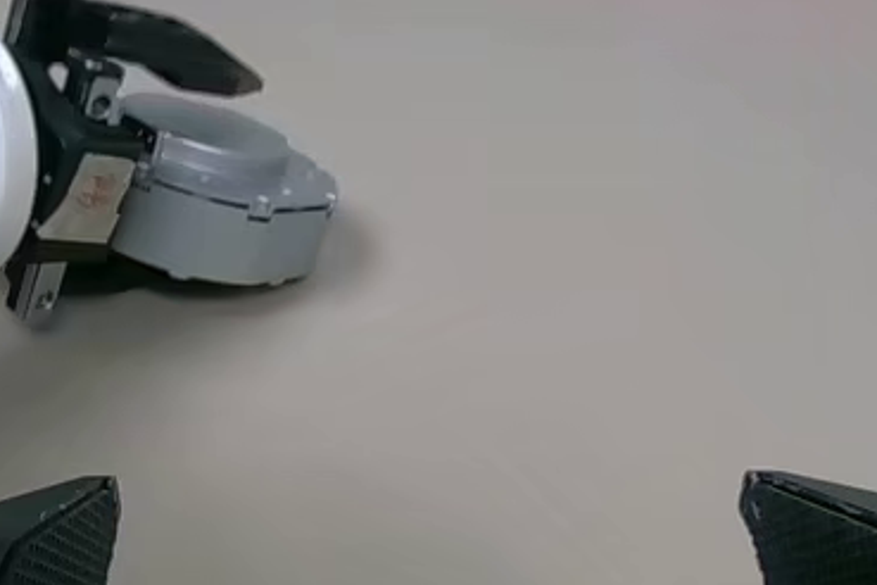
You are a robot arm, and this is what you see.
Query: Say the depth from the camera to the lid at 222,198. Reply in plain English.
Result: About 10.2 in.
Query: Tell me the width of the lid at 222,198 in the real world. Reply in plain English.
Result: 2.3 in
